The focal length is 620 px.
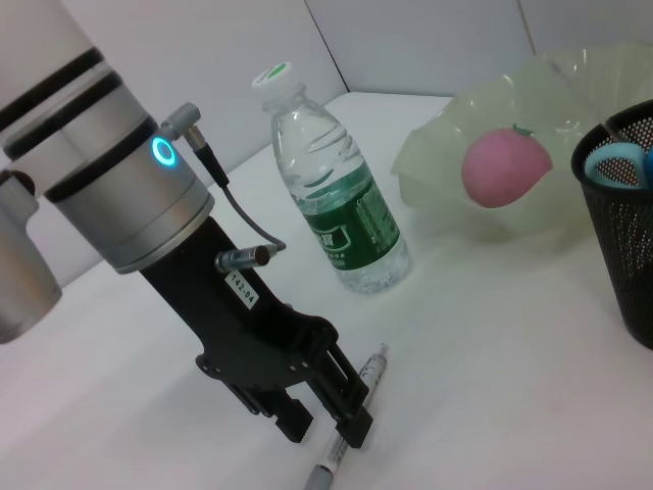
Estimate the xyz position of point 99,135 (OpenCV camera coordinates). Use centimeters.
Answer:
(-9.8, -4.7, 26.1)

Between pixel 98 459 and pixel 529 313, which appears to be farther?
pixel 98 459

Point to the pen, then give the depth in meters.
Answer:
[373, 368], 0.403 meters

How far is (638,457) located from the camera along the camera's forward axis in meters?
0.282

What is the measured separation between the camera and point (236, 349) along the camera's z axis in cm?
32.3

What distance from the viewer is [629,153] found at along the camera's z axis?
0.263m

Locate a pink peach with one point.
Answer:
(505, 163)

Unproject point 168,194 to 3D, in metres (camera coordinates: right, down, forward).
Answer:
(-0.075, -0.024, 0.283)

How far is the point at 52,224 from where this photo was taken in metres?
0.801

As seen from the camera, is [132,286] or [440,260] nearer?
[440,260]

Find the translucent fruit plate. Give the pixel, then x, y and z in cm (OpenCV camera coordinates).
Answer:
[434,153], at (8.7, -8.0, 53.4)

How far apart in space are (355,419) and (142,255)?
148mm

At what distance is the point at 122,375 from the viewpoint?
22.09 inches

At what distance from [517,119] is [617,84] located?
8.5 centimetres

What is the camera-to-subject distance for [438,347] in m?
0.401

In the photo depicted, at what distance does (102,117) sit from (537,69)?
39.6 cm

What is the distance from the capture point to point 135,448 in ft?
1.520

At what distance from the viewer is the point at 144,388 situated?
0.526m

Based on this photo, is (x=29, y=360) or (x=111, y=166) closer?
(x=111, y=166)

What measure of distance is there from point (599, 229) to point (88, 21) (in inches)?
26.62

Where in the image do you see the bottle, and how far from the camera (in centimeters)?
(342, 204), 43.3 centimeters
